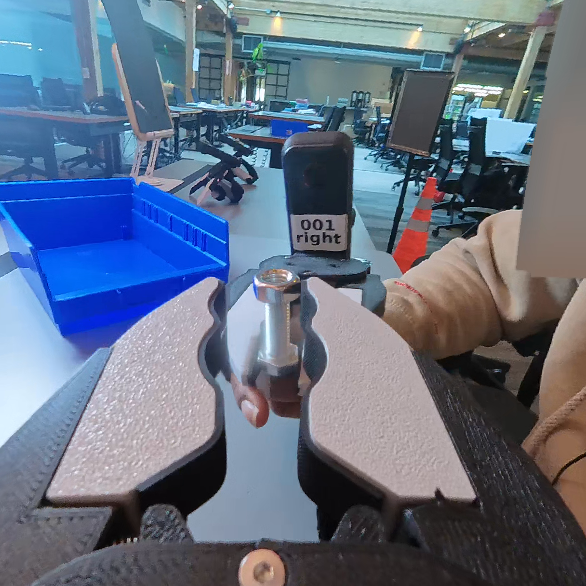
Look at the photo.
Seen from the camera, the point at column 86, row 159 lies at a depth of 458 cm.
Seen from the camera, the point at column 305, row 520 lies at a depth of 25 cm.
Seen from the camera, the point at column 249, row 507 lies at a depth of 25 cm.
